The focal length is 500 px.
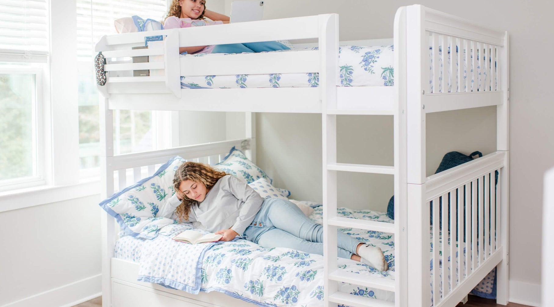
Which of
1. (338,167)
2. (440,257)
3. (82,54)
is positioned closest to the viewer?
(338,167)

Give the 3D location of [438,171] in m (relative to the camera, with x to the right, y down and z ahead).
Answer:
(0.97, 0.11, 3.06)

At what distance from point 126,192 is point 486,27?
2072mm

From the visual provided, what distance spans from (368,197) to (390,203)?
1.38 ft

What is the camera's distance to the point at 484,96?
2471 millimetres

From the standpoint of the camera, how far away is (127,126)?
336 cm

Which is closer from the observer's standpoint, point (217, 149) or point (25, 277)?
point (25, 277)

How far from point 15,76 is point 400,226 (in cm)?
217

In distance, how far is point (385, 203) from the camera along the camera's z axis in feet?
11.0

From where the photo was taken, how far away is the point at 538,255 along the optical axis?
114 inches

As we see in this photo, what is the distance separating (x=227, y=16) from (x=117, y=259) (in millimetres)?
1535

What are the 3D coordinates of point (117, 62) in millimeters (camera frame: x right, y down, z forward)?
(-961, -551, 3017)

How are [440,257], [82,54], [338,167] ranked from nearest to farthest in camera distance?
[338,167]
[440,257]
[82,54]

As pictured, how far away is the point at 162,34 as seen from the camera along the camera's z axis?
2.39 meters

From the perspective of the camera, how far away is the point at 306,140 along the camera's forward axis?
3663 mm

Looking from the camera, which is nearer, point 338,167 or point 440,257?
point 338,167

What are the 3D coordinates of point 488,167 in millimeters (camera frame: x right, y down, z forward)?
(1085, 73, 2618)

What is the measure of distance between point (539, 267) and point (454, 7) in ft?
5.15

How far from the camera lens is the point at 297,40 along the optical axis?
11.8 ft

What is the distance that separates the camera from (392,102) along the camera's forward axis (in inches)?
72.9

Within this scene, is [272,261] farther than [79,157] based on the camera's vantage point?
No

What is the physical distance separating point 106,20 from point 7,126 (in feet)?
2.93

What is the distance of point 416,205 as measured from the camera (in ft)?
6.09
